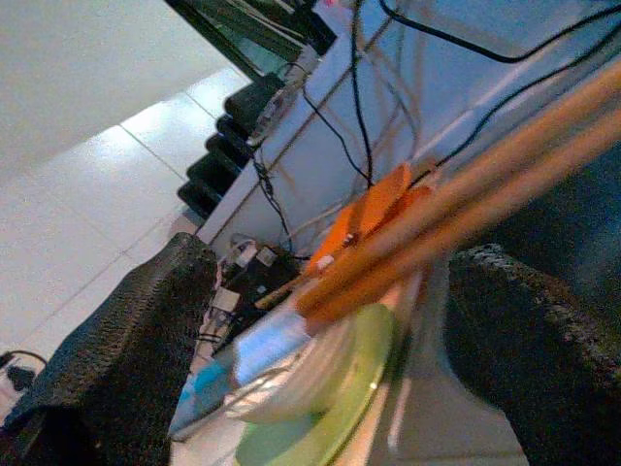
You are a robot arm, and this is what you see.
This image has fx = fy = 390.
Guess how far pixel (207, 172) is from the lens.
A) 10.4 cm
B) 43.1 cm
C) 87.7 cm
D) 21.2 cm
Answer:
C)
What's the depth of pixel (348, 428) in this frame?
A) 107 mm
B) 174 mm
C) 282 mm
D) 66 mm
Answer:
C)
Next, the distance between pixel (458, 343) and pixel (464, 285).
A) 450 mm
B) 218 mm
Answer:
B)
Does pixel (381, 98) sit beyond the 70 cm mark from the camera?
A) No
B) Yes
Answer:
A)
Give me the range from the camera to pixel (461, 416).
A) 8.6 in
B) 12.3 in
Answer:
A)
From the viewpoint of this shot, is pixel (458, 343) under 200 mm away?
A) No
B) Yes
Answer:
A)
